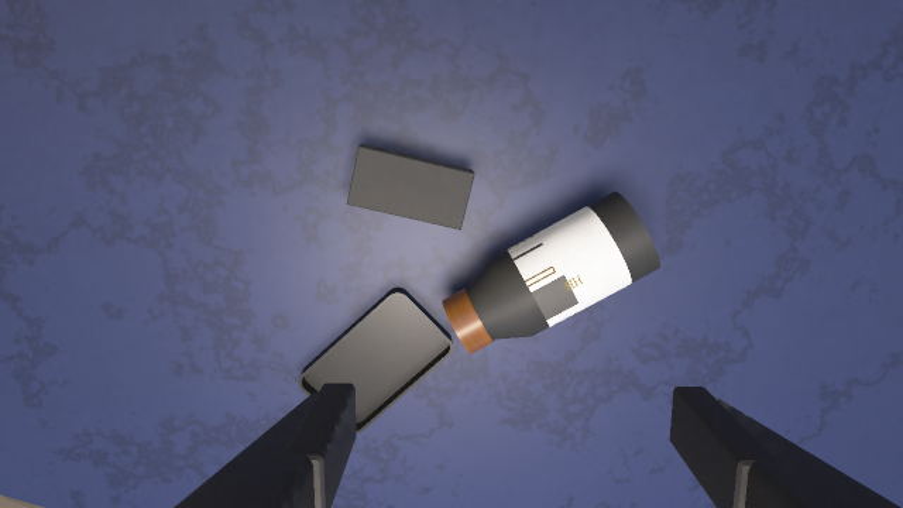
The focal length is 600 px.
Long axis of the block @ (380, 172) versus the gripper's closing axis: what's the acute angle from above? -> 13°
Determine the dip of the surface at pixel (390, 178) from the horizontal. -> 0°
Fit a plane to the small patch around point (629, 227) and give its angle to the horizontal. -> 26°
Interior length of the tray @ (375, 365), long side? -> 72 mm
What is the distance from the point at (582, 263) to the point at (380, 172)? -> 102 mm
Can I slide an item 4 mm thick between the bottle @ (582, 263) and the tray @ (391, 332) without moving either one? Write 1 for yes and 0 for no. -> 1
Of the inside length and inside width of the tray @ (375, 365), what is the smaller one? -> 42 mm
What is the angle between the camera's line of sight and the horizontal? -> 75°
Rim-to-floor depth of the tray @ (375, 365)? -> 8 mm
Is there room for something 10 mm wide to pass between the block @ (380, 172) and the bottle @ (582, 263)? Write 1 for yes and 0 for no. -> 1
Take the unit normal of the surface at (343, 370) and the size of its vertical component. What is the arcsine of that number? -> 90°
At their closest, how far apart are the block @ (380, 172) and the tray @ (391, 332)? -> 40 mm
